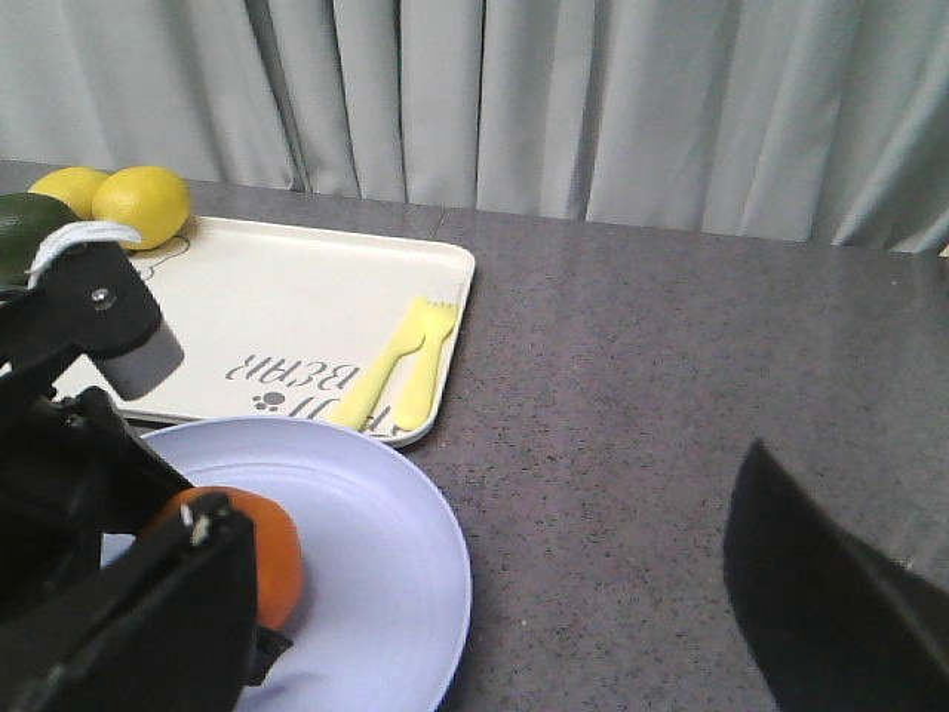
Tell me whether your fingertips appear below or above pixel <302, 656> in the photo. above
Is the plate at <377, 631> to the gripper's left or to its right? left
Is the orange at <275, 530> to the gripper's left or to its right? left
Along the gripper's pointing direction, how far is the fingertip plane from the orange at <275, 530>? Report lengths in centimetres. 16.7 centimetres
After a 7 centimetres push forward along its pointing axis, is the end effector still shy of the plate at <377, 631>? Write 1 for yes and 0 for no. 1
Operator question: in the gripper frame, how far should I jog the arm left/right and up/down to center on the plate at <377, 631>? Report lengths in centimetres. left: 4.6 centimetres, down: 17.0 centimetres
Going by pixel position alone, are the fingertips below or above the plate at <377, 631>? above
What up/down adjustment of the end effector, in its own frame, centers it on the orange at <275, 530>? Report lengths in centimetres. down: 11.6 centimetres
